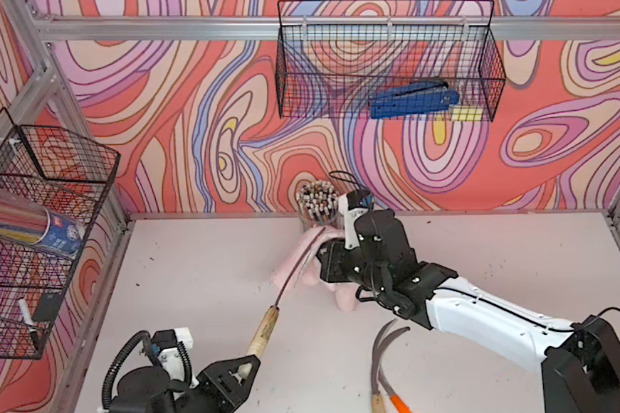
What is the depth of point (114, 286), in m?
1.104
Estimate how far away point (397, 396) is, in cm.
93.5
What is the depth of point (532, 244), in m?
1.175
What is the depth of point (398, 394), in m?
0.936
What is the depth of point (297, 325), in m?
1.033
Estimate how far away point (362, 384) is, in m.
0.949
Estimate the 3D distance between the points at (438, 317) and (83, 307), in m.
0.809
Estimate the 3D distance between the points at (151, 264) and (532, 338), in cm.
86.1
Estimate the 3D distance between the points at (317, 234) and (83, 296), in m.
0.568
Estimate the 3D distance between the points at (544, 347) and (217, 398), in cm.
40.0
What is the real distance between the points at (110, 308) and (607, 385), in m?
0.915
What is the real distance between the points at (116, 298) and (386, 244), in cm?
67.4
